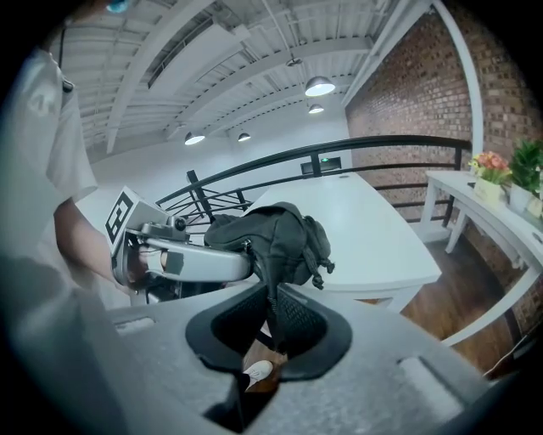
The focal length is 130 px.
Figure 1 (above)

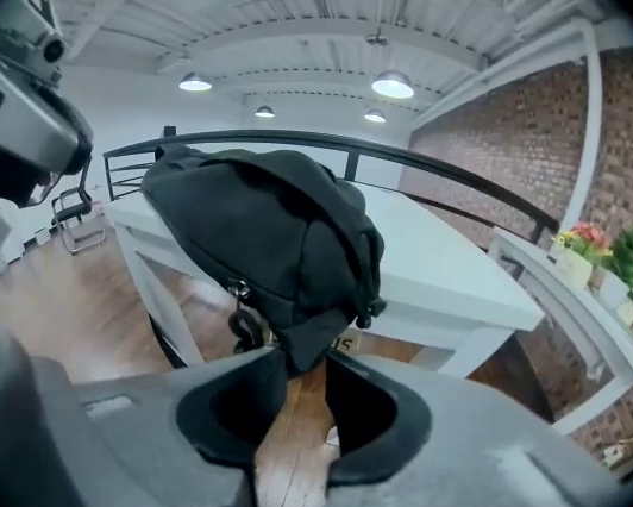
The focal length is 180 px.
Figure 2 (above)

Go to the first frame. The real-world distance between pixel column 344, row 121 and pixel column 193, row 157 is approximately 6.21m.
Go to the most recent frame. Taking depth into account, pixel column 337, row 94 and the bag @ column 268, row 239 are 6.48m apart.
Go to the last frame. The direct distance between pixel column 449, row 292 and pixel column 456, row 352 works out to 0.09m.
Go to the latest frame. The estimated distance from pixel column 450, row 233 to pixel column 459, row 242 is 0.04m.
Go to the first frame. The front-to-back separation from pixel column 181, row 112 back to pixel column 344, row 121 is 1.88m.
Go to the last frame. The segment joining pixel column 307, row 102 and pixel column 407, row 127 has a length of 3.18m.
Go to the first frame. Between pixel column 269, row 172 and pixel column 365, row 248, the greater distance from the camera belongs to pixel column 269, row 172.
